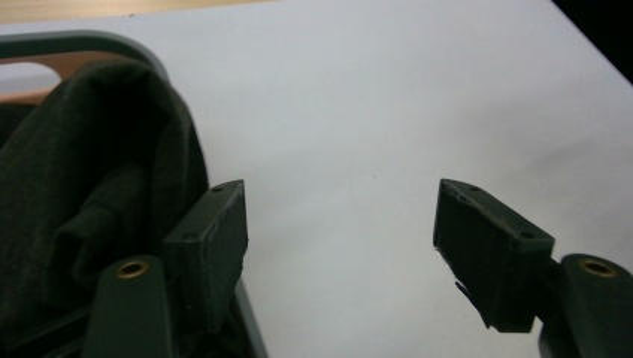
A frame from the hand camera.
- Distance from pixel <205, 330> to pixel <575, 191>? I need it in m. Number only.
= 0.410
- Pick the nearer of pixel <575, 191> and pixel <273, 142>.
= pixel <273, 142>
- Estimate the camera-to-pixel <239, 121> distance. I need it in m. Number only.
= 0.281
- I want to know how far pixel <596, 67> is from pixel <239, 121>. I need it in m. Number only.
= 0.519
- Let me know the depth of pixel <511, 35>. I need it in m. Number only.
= 0.453
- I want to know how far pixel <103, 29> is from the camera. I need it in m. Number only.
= 0.290
